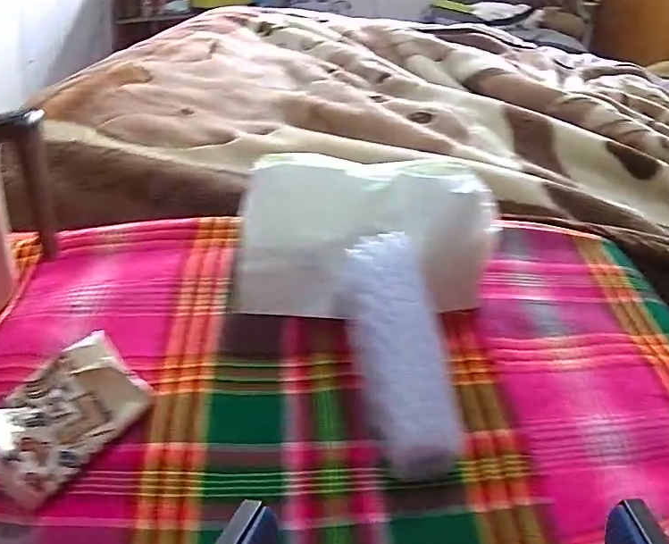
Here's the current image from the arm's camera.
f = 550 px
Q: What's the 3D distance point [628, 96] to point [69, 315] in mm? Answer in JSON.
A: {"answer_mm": 951}
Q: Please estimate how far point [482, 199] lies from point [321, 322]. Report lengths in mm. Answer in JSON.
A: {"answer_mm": 110}
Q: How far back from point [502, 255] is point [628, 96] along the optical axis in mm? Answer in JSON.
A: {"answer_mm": 508}
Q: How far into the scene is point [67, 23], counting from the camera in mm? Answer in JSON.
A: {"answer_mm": 1698}
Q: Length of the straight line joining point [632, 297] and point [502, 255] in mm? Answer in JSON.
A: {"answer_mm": 94}
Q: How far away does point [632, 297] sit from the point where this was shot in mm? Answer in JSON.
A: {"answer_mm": 329}
